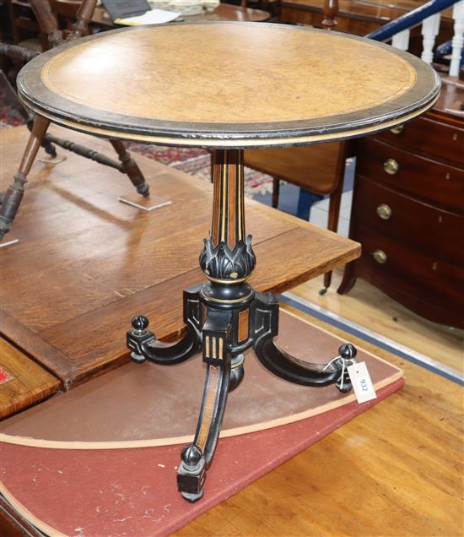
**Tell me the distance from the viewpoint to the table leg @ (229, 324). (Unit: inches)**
74.6 inches

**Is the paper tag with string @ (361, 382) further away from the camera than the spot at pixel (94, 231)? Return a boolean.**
false

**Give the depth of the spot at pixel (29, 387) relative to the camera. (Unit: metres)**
1.897 metres

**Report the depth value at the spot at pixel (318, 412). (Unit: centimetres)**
206.7 centimetres

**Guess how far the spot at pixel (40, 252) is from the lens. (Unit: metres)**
2.330 metres

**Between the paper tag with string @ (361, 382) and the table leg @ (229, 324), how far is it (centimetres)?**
31.1 centimetres

